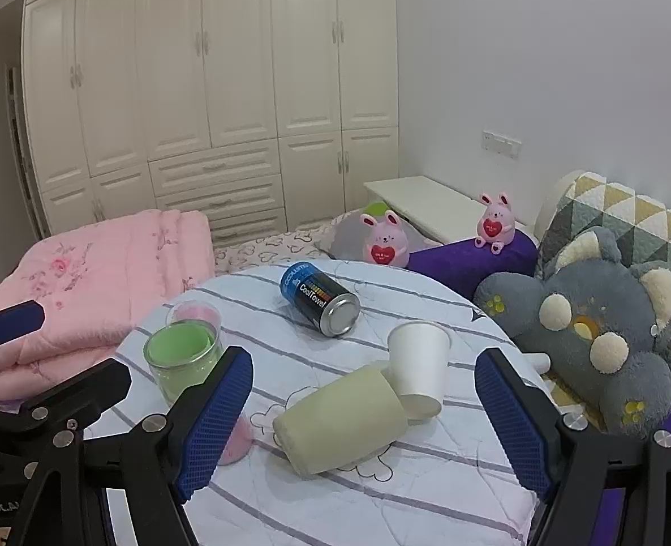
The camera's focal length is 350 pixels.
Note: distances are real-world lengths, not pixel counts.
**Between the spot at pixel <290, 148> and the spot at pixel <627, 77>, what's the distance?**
Approximately 69.0 inches.

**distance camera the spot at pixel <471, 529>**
Maybe 8.4 inches.

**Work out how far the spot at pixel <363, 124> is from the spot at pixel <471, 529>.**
About 84.2 inches, straight-line.

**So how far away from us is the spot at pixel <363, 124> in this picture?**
The spot at pixel <363, 124> sits about 79.8 inches away.

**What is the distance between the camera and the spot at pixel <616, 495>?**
Its depth is about 12.7 inches.

